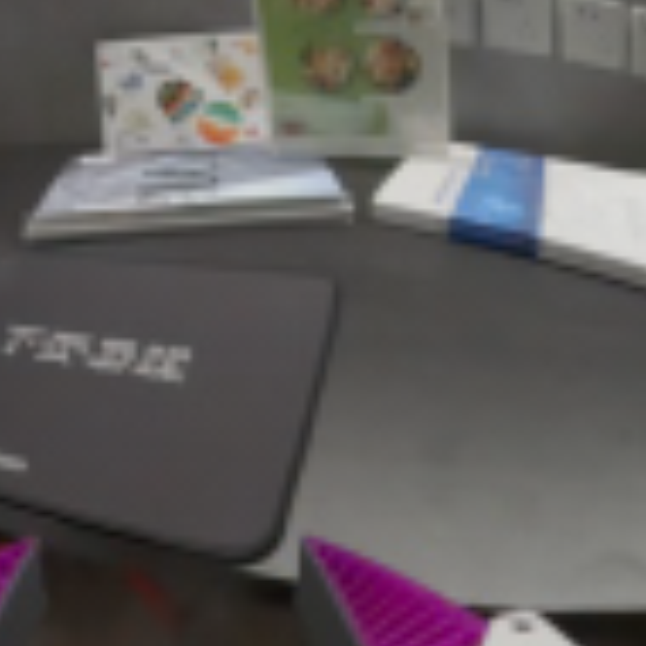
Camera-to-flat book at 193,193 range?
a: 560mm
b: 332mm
a: 560mm
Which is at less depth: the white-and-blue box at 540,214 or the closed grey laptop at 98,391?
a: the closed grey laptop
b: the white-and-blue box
a: the closed grey laptop
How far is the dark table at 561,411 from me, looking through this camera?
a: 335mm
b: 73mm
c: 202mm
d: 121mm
a: 335mm
